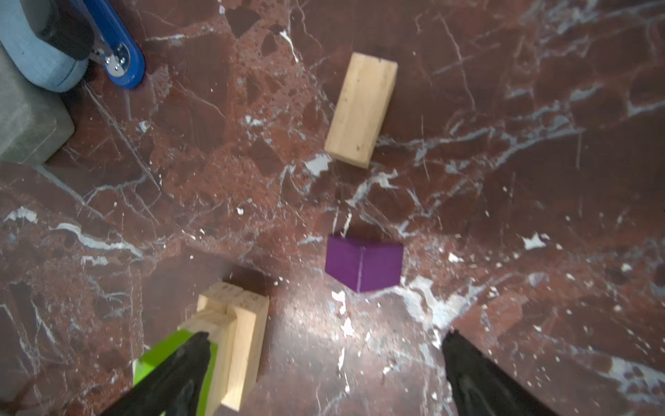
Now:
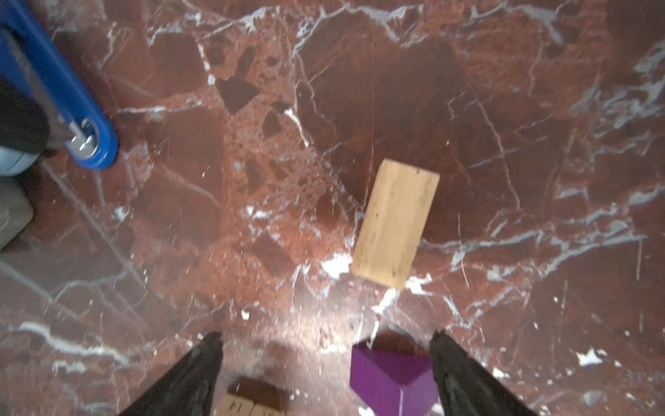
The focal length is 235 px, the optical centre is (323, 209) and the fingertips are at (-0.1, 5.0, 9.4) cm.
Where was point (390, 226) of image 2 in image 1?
[356, 108]
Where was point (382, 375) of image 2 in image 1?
[348, 246]
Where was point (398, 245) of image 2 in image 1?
[362, 124]
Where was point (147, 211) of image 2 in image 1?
[164, 123]
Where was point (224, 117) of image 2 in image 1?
[231, 40]
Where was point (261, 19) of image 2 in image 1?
out of view
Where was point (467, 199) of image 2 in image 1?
[429, 102]
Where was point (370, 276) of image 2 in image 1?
[338, 152]
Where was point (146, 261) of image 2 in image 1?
[161, 167]
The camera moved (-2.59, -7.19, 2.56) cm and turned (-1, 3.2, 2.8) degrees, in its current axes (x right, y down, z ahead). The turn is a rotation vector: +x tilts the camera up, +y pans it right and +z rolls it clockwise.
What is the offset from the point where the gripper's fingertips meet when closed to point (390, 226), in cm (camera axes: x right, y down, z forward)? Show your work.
Match in image 1: (356, 108)
Lens distortion: small
With the camera's turn undone = (356, 108) rotated by (1, -3.2, -2.8) degrees = (338, 103)
Disparity in y = 103 - 226 = -123 px
Pixels from centre = 103 - 209 = -106 px
Depth = (focal length * move down - pixels from centre * move ahead) / disparity = (235 * (-7.19) - (-106) * 2.56) / (-123) = (-1689.65 - (-271.36)) / (-123) = -1418.29 / (-123) = 11.5 cm
Right of the camera = (x - centre x) * depth / focal length = (390 - 323) * 11.5 / 235 = 3.3 cm
Down from the camera = (y - centre y) * depth / focal length = (226 - 209) * 11.5 / 235 = 0.8 cm
Offset = (right, down, depth) - fingertips = (3.3, 0.8, 11.5) - (-0.1, 5.0, 9.4) = (3.4, -4.2, 2.1) cm
Between the fingers? no
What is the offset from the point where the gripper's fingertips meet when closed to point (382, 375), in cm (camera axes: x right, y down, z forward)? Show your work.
Match in image 1: (348, 246)
Lens distortion: small
With the camera's turn undone = (348, 246) rotated by (1, -3.2, -2.8) degrees = (336, 241)
Disparity in y = 241 - 375 = -134 px
Pixels from centre = 241 - 209 = 32 px
Depth = (focal length * move down - pixels from centre * move ahead) / disparity = (235 * (-7.19) - 32 * 2.56) / (-134) = (-1689.65 - 81.92) / (-134) = -1771.57 / (-134) = 13.2 cm
Right of the camera: about 3.3 cm
Down from the camera: about 8.8 cm
Offset = (right, down, depth) - fingertips = (3.3, 8.8, 13.2) - (-0.1, 5.0, 9.4) = (3.4, 3.8, 3.8) cm
Between the fingers? no
